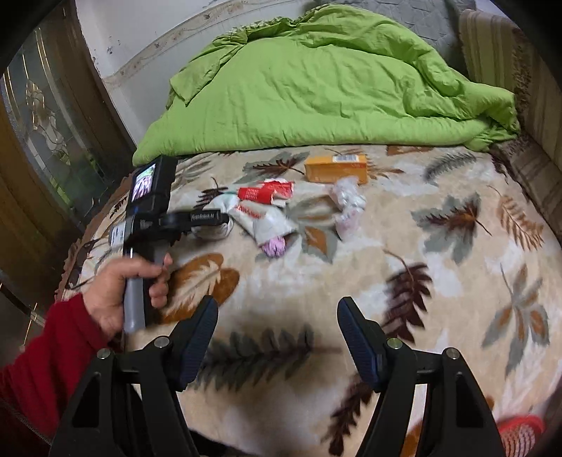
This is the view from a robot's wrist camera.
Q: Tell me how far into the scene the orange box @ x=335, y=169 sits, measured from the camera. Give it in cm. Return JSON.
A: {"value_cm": 32.8}
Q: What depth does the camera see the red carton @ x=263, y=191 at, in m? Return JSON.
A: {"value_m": 0.314}
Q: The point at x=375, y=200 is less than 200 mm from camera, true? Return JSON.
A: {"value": false}
